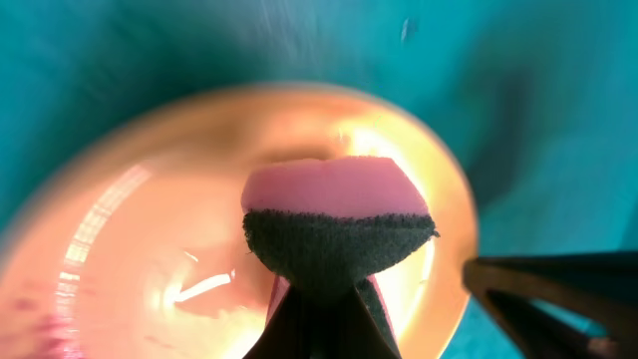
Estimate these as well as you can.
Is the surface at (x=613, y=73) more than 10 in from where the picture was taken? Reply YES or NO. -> NO
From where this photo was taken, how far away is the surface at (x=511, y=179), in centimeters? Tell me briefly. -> Measured from the camera, the surface at (x=511, y=179) is 17.3 cm away.
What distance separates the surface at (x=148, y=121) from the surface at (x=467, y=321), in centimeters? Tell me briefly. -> A string stretched from the surface at (x=148, y=121) to the surface at (x=467, y=321) would measure 21.1 cm.
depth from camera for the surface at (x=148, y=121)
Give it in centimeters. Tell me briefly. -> The depth of the surface at (x=148, y=121) is 11.3 cm.
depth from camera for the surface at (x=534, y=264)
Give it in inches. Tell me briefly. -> The camera is separated from the surface at (x=534, y=264) by 5.1 in.
